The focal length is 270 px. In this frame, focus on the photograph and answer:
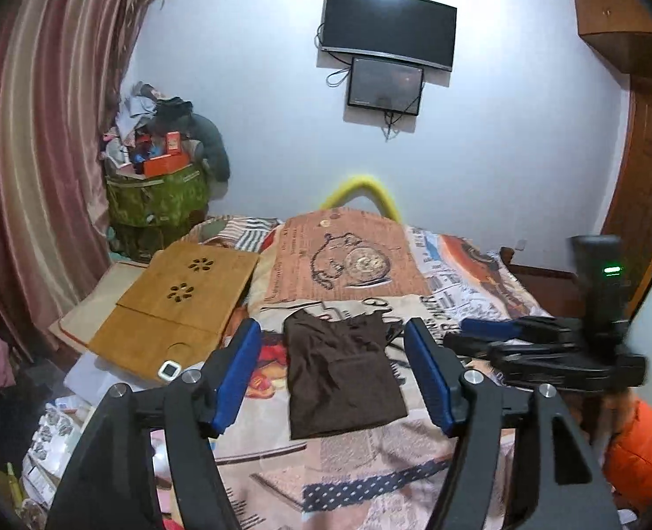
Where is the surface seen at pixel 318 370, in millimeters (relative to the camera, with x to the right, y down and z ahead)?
(-12, 163, 399)

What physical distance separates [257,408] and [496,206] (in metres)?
1.85

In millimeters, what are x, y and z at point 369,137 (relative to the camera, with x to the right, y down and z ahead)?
(248, -735, 1432)

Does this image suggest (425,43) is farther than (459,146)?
No

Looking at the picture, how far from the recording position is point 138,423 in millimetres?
64

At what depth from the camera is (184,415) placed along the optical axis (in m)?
0.07

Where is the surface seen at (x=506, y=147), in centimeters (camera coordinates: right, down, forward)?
(115.8, -74.1, 133.6)

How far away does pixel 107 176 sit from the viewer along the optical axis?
1.18m

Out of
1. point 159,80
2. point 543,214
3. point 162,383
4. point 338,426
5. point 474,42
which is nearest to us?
point 338,426

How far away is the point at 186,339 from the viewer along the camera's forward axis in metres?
0.54

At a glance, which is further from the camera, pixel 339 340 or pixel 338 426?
pixel 339 340

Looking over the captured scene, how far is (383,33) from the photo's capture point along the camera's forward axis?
1.03 m

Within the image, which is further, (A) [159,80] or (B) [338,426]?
(A) [159,80]

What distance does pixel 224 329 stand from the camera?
1.971 feet

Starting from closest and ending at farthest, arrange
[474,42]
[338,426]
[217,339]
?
[338,426] < [217,339] < [474,42]

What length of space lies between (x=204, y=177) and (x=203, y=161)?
0.398ft

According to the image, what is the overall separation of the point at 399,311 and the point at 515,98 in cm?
164.0

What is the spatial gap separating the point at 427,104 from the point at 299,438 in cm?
162.4

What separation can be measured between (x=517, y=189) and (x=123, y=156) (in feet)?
8.44

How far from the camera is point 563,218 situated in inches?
59.85

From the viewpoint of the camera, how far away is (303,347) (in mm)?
436

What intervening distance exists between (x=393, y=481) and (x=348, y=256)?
0.61m

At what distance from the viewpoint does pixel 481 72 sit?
1.11 metres
